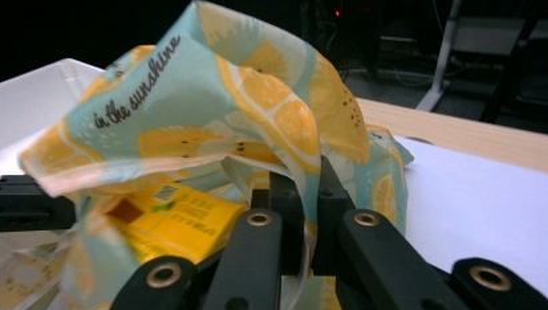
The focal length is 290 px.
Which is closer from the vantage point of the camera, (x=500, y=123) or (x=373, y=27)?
(x=500, y=123)

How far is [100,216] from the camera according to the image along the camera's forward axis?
0.355 ft

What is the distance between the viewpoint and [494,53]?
4.176ft

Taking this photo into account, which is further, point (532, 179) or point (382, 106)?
point (382, 106)

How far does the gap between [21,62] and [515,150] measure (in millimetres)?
1304

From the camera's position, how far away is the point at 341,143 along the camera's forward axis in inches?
5.14

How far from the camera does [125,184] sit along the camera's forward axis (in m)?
0.102

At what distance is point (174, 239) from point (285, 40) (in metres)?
0.076

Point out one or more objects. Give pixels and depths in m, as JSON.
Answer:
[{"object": "cloth", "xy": [256, 97], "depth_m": 0.082}, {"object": "yellow box", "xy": [179, 219], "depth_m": 0.101}]

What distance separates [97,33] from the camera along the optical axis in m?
1.138

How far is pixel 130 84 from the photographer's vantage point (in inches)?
3.40

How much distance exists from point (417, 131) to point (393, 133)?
2.8 centimetres

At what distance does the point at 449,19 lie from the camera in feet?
4.194

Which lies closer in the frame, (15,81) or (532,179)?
(532,179)

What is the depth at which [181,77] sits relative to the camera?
8.2 centimetres

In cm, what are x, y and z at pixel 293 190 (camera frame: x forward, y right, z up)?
(8.3, 0.6, -1.0)

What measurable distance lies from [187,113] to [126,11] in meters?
1.419

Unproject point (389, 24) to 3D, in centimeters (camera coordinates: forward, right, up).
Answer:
(186.4, 74.6, 84.5)
